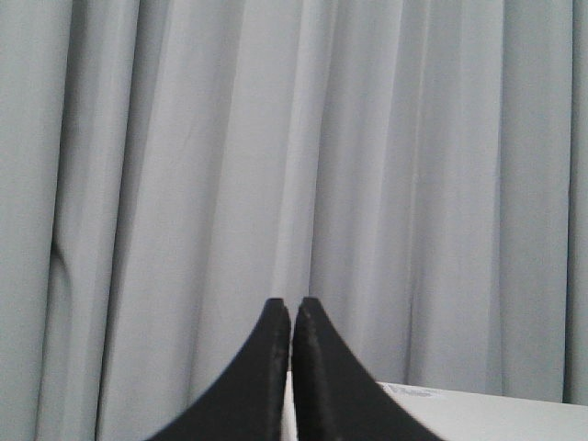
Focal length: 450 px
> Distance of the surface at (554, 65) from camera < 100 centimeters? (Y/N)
Y
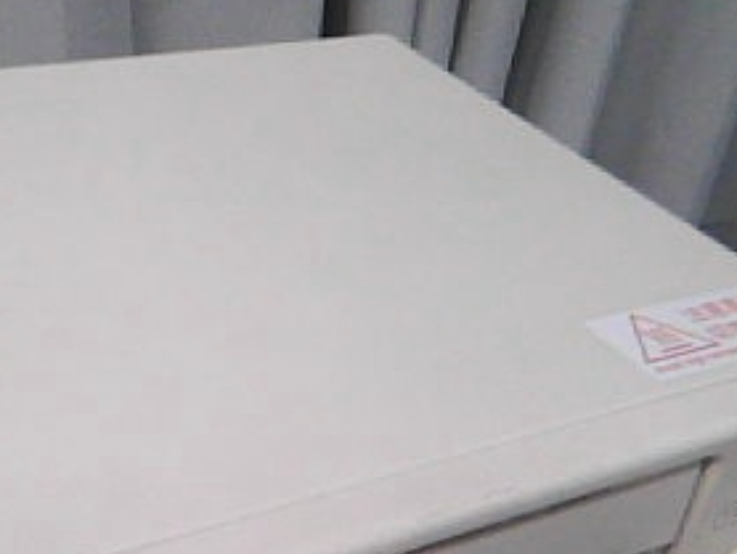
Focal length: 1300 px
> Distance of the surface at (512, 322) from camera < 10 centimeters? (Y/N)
N
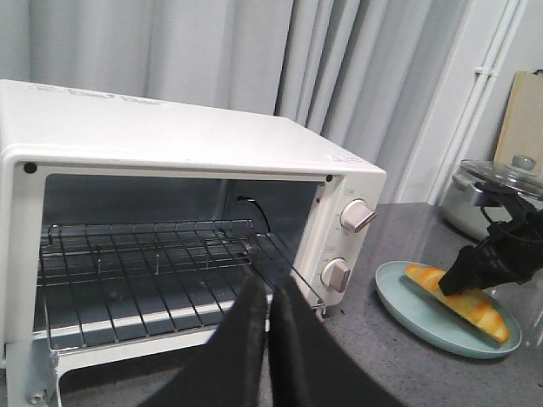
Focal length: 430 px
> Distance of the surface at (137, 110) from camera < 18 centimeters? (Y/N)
N
